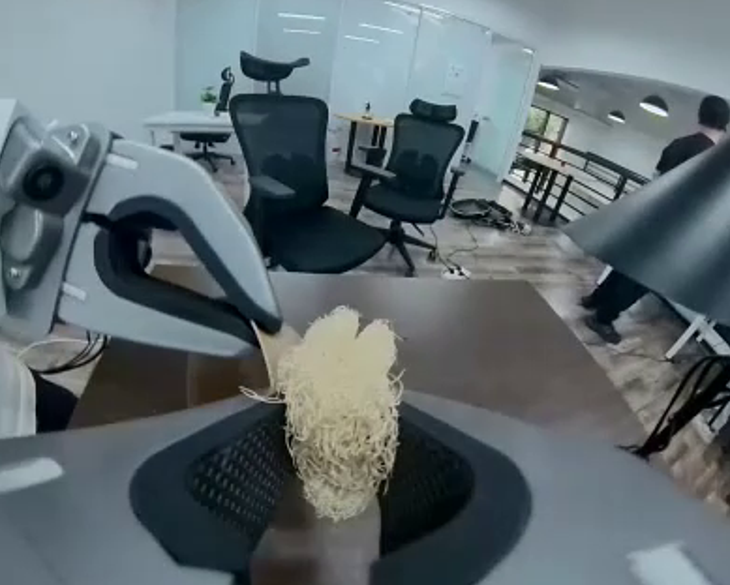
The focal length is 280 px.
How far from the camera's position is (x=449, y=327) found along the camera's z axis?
0.471 m

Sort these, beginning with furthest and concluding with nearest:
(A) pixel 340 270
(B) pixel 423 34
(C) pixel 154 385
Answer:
(B) pixel 423 34
(A) pixel 340 270
(C) pixel 154 385

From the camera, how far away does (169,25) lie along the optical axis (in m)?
2.143

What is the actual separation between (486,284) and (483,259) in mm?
1798

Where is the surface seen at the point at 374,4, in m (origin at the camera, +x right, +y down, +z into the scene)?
(0.201, -3.512, 2.452)

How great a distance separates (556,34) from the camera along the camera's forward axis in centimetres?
267.2

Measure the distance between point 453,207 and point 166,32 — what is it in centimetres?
419.0

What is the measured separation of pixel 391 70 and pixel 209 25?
8.009 feet

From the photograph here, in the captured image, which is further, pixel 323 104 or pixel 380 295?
pixel 323 104

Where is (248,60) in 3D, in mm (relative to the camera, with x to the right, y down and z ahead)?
(-513, -1031, 953)

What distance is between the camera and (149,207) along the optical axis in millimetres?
97

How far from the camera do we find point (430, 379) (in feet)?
1.257

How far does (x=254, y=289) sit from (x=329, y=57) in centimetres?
399.2

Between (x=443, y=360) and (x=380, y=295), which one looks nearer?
(x=443, y=360)

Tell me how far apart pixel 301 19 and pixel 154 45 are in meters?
1.868

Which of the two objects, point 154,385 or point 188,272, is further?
point 188,272

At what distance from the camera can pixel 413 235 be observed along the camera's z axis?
2.252 metres

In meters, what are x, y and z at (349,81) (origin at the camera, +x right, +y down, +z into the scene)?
(-0.151, -2.694, 3.035)

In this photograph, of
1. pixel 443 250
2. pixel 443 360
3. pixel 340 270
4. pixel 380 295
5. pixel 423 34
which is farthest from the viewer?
pixel 423 34

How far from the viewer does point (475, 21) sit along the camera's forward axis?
2.681m

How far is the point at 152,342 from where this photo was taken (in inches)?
4.24

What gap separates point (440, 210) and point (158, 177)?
5.813 ft

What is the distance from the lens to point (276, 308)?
4.94 inches
